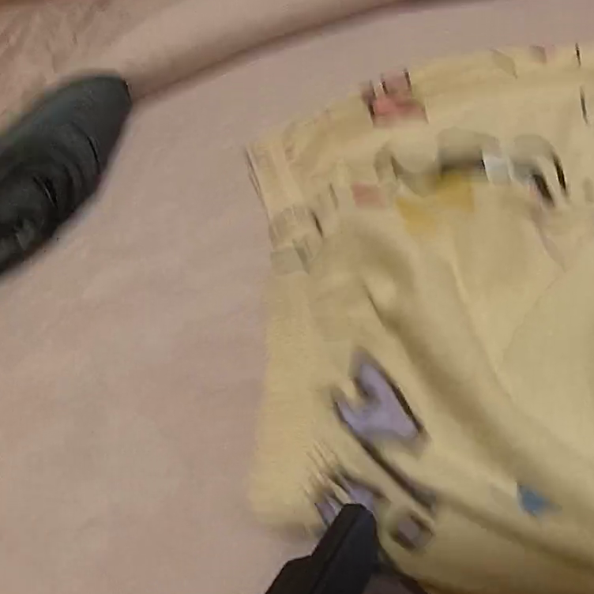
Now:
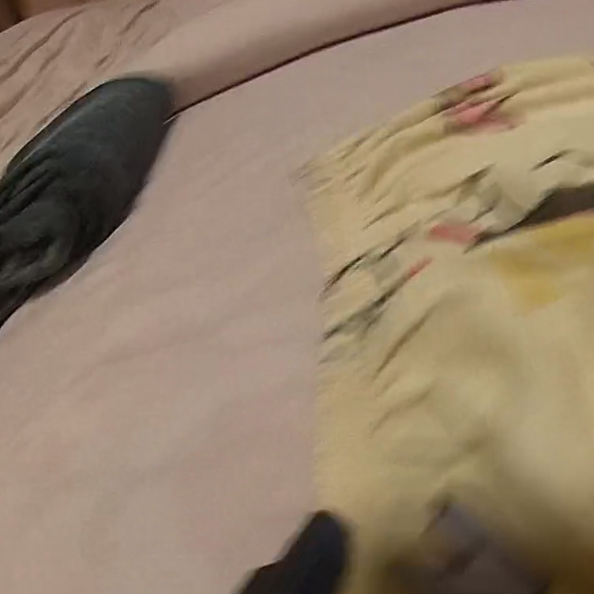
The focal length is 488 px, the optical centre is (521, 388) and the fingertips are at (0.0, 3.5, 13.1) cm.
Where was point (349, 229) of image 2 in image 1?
[288, 192]
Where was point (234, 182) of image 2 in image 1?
[190, 162]
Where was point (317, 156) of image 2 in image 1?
[261, 137]
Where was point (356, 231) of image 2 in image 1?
[294, 193]
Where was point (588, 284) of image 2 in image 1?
[463, 224]
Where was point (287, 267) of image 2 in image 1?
[240, 223]
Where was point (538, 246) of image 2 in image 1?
[428, 199]
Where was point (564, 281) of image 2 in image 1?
[446, 222]
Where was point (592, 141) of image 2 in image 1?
[483, 123]
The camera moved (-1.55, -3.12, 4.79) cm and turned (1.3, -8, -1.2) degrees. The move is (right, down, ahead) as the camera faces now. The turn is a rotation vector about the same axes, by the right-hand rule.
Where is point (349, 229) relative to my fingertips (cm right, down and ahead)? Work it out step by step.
Same point in image 1: (288, 192)
Lens distortion: too large to triangulate
Depth by eye: about 18.1 cm
Right of the camera: about -6.9 cm
Down from the camera: about -6.4 cm
Offset = (right, down, depth) - fingertips = (-6.9, -6.4, 18.1) - (0.0, 3.5, 13.1) = (-6.9, -9.9, 5.0) cm
Between the fingers? no
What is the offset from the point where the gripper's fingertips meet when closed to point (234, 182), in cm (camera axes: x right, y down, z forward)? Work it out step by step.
Same point in image 1: (190, 162)
Lens distortion: too large to triangulate
Depth by eye: about 23.6 cm
Right of the camera: about -17.2 cm
Down from the camera: about -12.3 cm
Offset = (right, down, depth) - fingertips = (-17.2, -12.3, 23.6) - (0.0, 3.5, 13.1) = (-17.2, -15.8, 10.5) cm
Between the fingers? no
